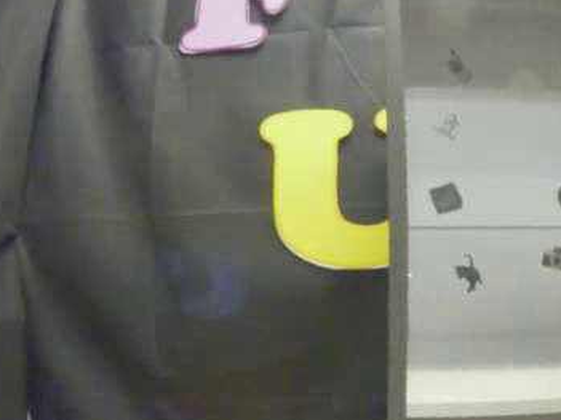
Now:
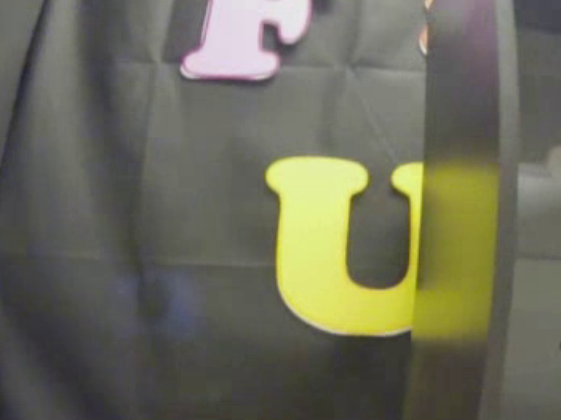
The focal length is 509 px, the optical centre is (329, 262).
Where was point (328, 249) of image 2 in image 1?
[320, 191]
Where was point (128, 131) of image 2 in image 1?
[137, 105]
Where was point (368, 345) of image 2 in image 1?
[363, 278]
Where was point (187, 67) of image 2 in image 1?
[185, 45]
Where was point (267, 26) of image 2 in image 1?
[252, 1]
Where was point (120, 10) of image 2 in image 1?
[122, 2]
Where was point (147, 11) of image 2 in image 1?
[146, 1]
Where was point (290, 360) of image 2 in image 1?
[291, 296]
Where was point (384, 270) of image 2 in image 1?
[372, 206]
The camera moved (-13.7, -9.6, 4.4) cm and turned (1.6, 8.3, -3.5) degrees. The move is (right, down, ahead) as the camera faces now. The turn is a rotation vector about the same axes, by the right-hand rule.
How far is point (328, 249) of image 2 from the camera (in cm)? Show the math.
In image 1: (320, 191)
Lens distortion: too large to triangulate
Depth ≈ 83.9 cm
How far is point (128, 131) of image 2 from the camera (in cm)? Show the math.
In image 1: (137, 105)
Lens distortion: too large to triangulate
Depth ≈ 83.5 cm
